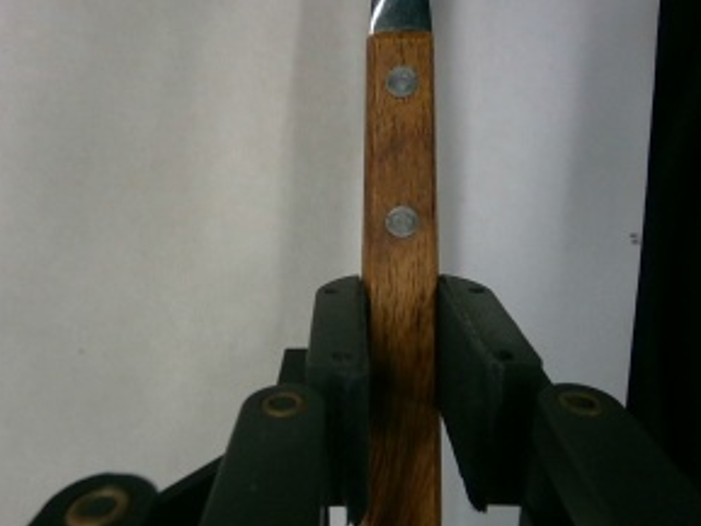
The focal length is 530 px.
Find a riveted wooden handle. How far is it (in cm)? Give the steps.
Location: (401, 253)
Endpoints: (365, 286), (435, 286)
Apparent span = 435 - 365 = 70 px
Actual span ≈ 1.2 cm
Depth = focal length * actual span / apparent span = 530 * 1.2 / 70 = 9.1 cm
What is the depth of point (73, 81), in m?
0.15
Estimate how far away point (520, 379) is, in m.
0.07
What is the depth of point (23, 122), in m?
0.14
